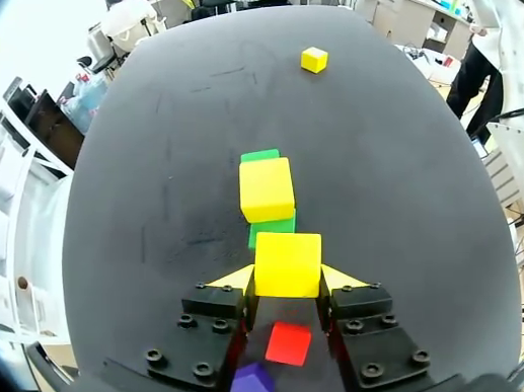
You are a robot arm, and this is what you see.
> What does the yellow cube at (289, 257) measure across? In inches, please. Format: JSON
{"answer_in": 1.3}
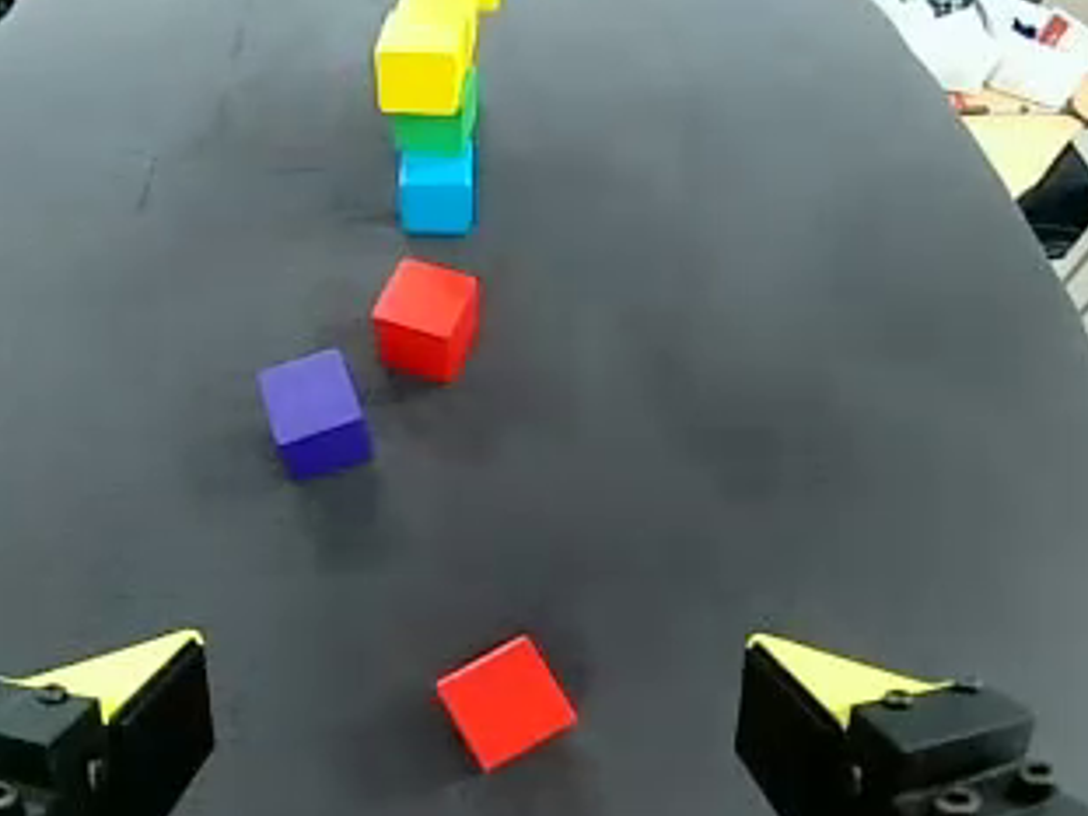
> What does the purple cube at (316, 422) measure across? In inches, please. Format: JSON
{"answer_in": 1.2}
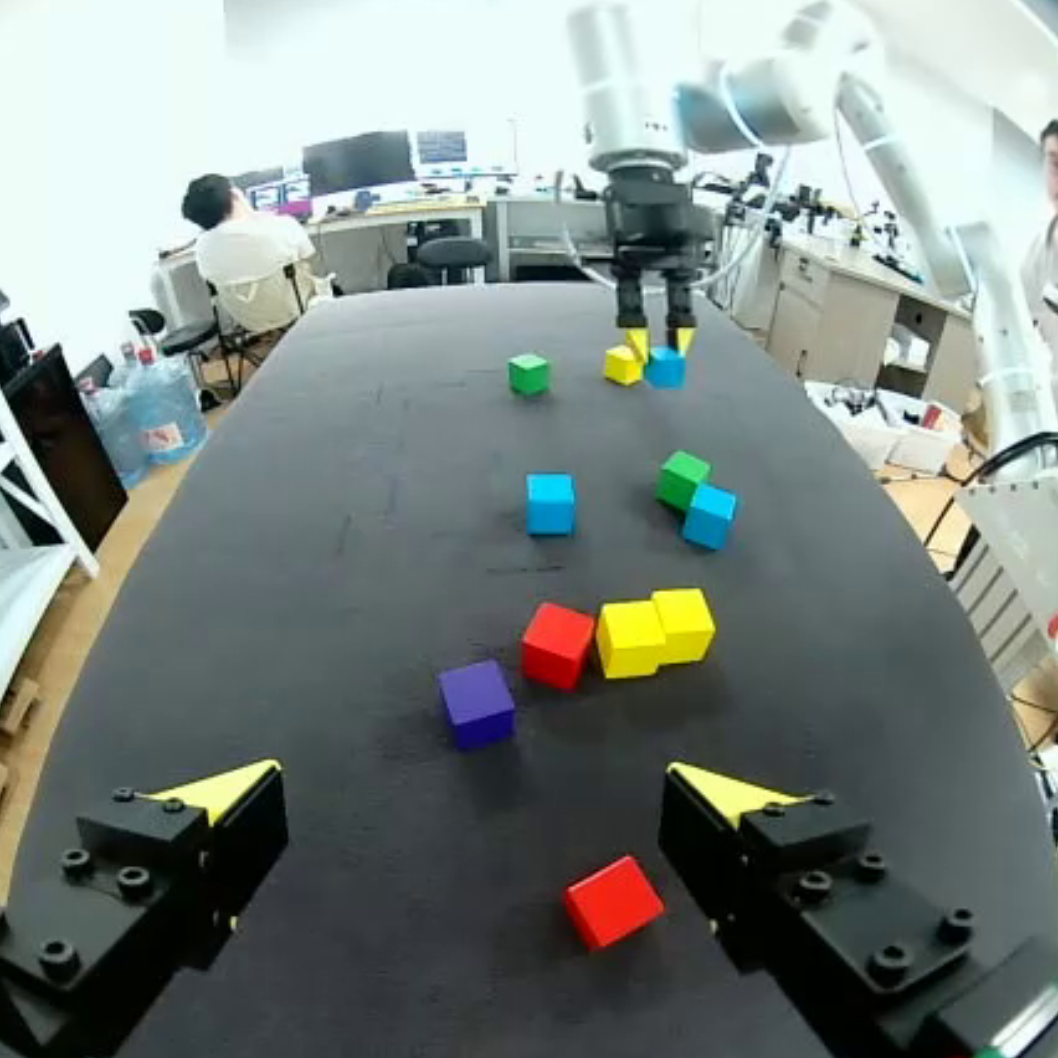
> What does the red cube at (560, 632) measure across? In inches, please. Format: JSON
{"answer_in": 1.3}
